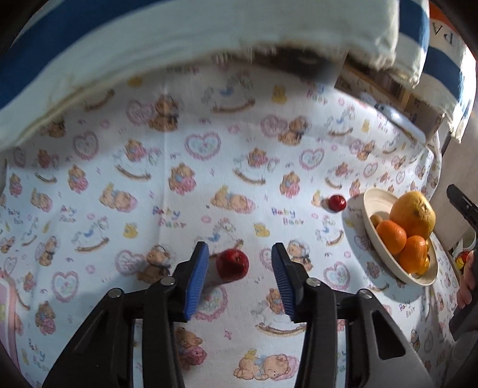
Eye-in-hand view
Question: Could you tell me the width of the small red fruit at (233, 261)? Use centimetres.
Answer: about 2.6 cm

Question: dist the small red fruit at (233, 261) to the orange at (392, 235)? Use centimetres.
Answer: about 18.8 cm

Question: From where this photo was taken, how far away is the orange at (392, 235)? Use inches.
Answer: about 6.2 in

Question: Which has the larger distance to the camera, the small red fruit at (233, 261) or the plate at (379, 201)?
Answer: the plate

